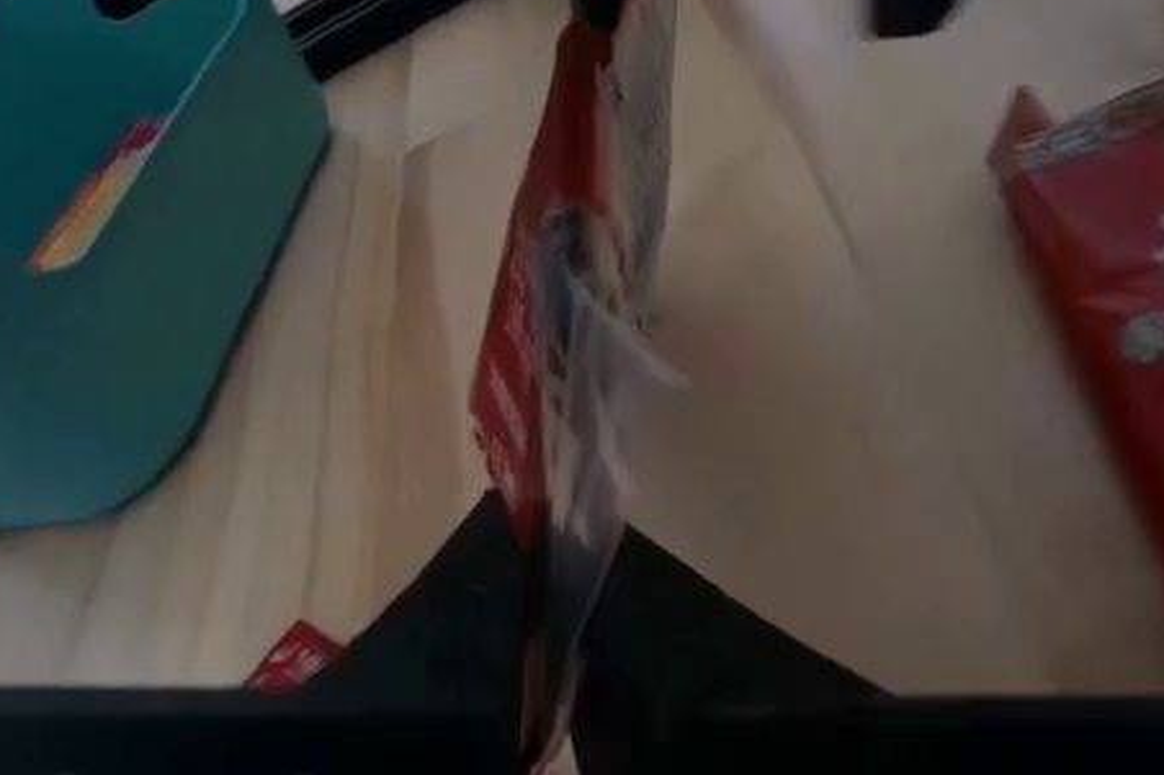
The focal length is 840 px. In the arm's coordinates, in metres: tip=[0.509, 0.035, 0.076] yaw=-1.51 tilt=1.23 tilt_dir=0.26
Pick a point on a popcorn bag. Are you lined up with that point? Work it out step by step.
Popcorn bag: at (1144, 186)
Spot straight below the gripper: (726, 753)
Error right in the image: about 0.110 m
Error up in the image: about 0.079 m
Image right, in the arm's axes = (cos(yaw), sin(yaw)) = (cos(-1.51), sin(-1.51)) = (0.061, -0.998)
Image up, in the arm's axes = (-sin(yaw), cos(yaw)) = (0.998, 0.061)
Move = error right * image right + error up * image up = 0.110 * (0.061, -0.998) + 0.079 * (0.998, 0.061) = (0.086, -0.105) m
New position = tip + move = (0.509, 0.035) + (0.086, -0.105) = (0.595, -0.070) m
Length of the move = sqrt(0.086^2 + (-0.105)^2) = 0.136 m
Lined up (within 0.02 m)? 0.136 >= 0.02, so no
